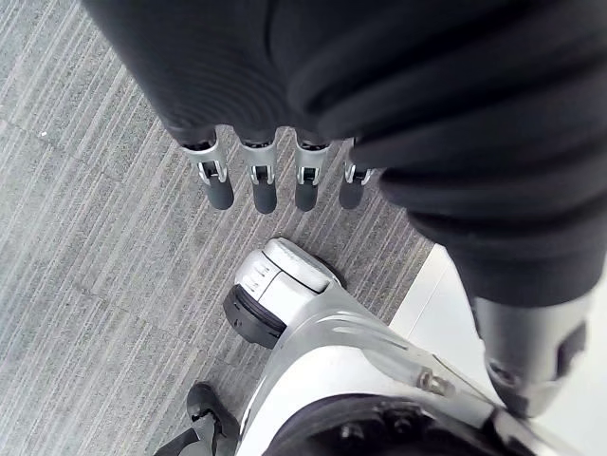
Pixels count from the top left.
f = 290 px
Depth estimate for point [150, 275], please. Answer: That's 58.3 cm.
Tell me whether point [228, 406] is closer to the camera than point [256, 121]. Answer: no
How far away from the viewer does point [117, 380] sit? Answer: The depth is 59.2 cm.
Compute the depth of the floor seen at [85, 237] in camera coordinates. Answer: About 57.1 cm from the camera.
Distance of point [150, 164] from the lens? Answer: The depth is 56.2 cm.
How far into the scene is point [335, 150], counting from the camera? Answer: About 58.4 cm from the camera.
